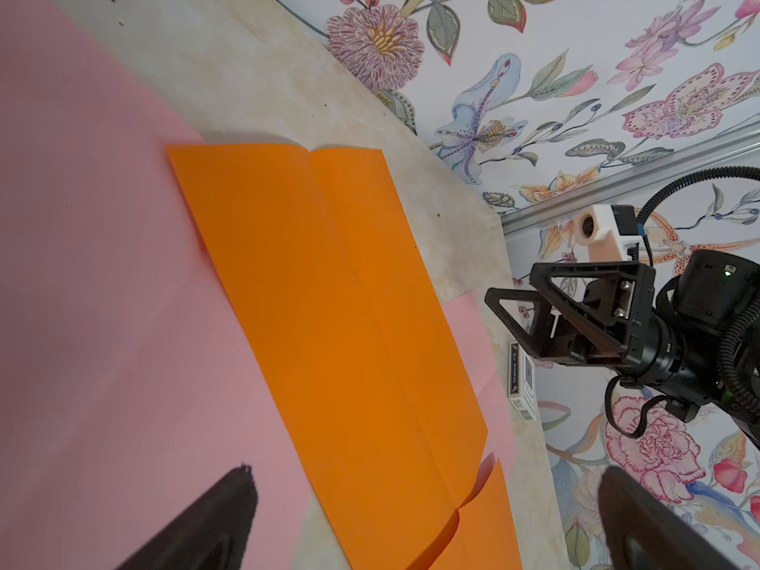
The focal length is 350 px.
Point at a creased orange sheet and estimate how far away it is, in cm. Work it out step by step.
Position in the image: (389, 461)
Edge pixels: (270, 145), (440, 550)
Size in the image = sqrt((440 - 270)^2 + (550 - 145)^2) = 439 px
True size ≈ 28.5 cm
Distance from the camera = focal length * true size / size in the image = 350 * 28.5 / 439 = 22.7 cm
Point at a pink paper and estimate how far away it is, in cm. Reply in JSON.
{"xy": [100, 391], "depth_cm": 12.0}
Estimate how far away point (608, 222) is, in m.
0.318
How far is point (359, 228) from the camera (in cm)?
27.0
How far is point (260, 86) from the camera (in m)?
0.217
